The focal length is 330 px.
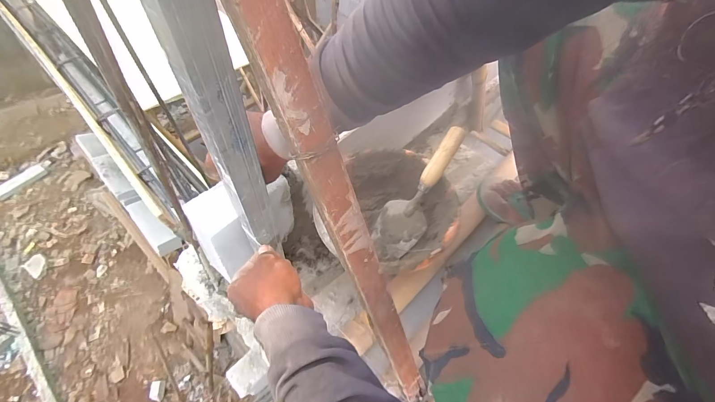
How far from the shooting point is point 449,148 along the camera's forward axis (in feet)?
2.002

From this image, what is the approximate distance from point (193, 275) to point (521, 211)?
26.85 inches

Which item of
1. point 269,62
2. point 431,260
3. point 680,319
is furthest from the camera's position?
point 431,260

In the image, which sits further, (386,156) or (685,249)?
(386,156)

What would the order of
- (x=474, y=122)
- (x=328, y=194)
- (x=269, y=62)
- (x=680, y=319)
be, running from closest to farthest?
1. (x=680, y=319)
2. (x=269, y=62)
3. (x=328, y=194)
4. (x=474, y=122)

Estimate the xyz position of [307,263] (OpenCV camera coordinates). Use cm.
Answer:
(-10.4, 12.9, 69.5)

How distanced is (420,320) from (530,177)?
351 mm

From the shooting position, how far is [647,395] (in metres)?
0.170

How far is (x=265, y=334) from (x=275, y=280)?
0.060 meters

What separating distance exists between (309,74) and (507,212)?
0.580 m

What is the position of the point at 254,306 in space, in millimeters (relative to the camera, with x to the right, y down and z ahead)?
(-109, 112, 355)

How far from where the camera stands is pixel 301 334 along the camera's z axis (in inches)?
12.46

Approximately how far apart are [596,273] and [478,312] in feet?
0.242

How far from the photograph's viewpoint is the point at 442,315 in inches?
8.94

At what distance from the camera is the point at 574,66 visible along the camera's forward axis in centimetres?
41.7

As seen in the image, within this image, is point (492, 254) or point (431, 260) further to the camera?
point (431, 260)

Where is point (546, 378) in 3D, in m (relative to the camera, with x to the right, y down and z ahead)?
(0.099, 0.093, 0.175)

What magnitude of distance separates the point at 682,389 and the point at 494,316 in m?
0.094

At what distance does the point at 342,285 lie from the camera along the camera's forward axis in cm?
67.5

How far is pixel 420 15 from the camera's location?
0.269 m

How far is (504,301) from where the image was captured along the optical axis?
0.646 ft

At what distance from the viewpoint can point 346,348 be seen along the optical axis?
32.3cm

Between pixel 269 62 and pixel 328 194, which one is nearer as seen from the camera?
pixel 269 62
